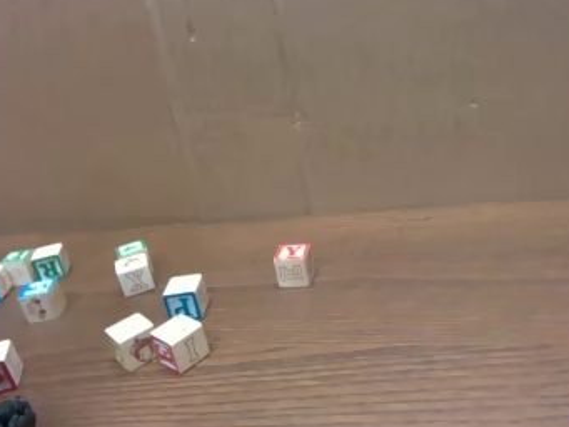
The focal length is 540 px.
### Next: depth of the spot at (140, 30) minus depth of the spot at (151, 397). [inches] Number only.
8.9

### Next: depth of the spot at (35, 162) minus depth of the spot at (42, 296). [inches] Number only.
9.0

### Could you estimate how far the spot at (274, 184) is from the camera (inches)? Number only.
26.0

### Which one is less deep in the scene, the spot at (556, 34) or the spot at (272, 367)?
spot at (272, 367)

### What's the 3D distance the spot at (140, 30) to the spot at (274, 184) (inches)? Number only.
9.0

